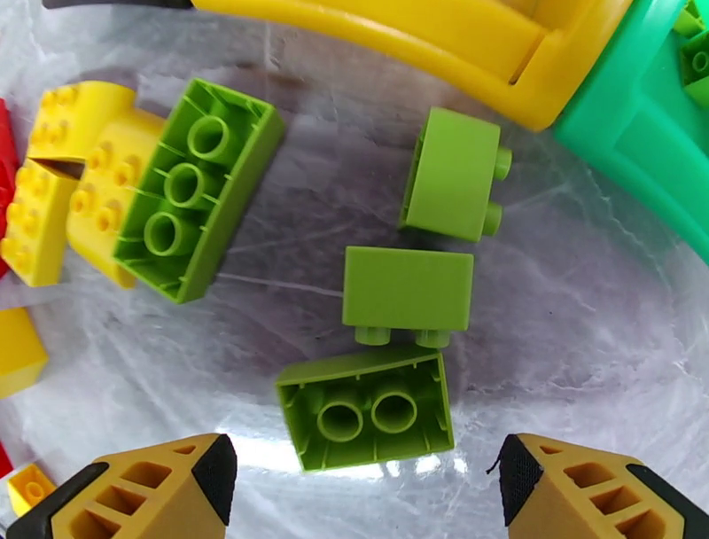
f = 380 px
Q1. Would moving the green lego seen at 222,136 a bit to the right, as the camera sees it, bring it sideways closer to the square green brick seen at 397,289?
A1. yes

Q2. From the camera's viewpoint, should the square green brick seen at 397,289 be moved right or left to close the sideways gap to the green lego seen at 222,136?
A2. left

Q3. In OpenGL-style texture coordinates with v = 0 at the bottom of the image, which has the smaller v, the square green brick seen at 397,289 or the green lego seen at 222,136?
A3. the square green brick

